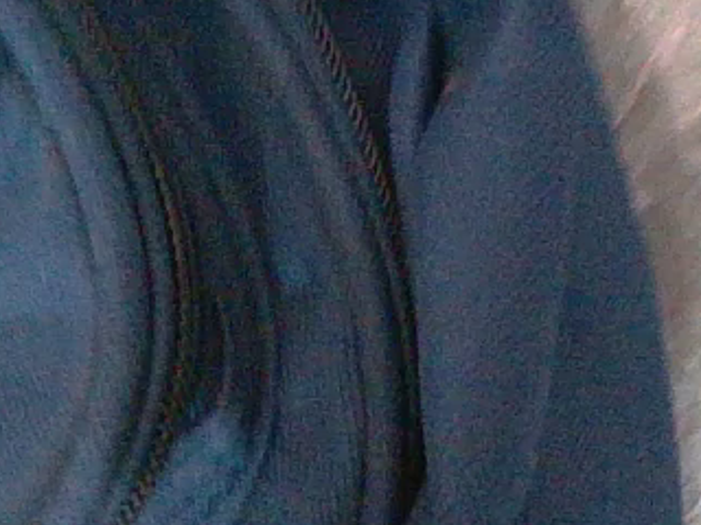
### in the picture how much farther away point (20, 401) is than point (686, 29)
My estimate is 3.2 cm.

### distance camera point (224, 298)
Somewhere near 15.2 cm.

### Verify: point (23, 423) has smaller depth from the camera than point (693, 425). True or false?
False

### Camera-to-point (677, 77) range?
About 15.1 cm.

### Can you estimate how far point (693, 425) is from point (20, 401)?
13.6 cm

